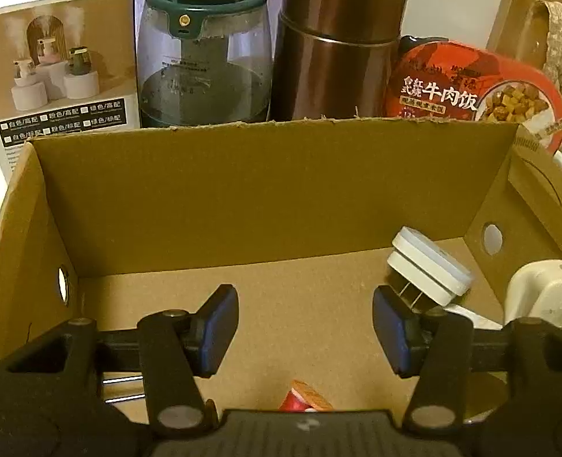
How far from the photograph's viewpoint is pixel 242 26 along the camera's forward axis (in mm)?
308

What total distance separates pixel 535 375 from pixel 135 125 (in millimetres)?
334

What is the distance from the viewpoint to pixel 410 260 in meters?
0.288

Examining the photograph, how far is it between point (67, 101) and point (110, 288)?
143 millimetres

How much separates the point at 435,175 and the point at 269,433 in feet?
0.874

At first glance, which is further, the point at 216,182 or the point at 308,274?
the point at 308,274

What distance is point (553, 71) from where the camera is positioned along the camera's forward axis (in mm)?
432

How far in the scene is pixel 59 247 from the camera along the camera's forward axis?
0.251 meters

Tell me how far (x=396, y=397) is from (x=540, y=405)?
0.740 feet

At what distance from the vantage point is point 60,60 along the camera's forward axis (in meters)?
0.264

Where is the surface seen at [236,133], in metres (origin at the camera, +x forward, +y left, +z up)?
(0.234, 0.025, 0.053)

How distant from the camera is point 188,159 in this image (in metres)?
0.239

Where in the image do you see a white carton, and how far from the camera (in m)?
(53, 65), 0.264 m

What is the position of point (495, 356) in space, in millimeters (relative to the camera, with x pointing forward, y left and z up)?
(90, -50, -32)

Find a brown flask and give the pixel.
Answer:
[336,36]

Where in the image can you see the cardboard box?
(261,168)

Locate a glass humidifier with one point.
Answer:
(204, 53)

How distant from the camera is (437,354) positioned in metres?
0.083

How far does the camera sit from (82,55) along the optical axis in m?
0.269

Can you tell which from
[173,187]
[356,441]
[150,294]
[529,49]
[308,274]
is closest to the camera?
[356,441]

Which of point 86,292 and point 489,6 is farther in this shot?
point 489,6
